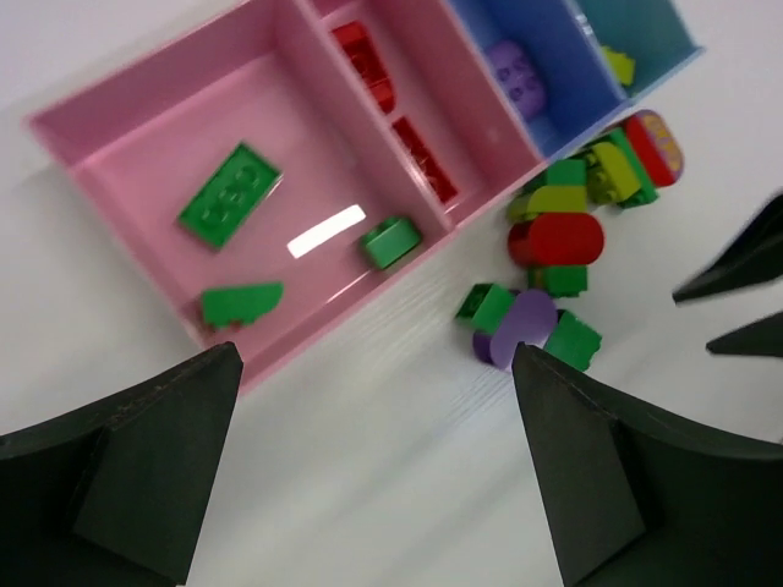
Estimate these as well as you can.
Question: Suppose the green brick near column 575, row 343 gets bumped rightward in the photo. Does that move it toward the centre?
Answer: No.

Question: In a photo editor, should I drag the green block near column 240, row 184 left or right to bring it horizontally closer to the green brick near column 575, row 343?
Answer: Right.

Question: To keep the green block near column 240, row 184 in view, which half of the photo should you cover, the right or left?
Answer: Right.

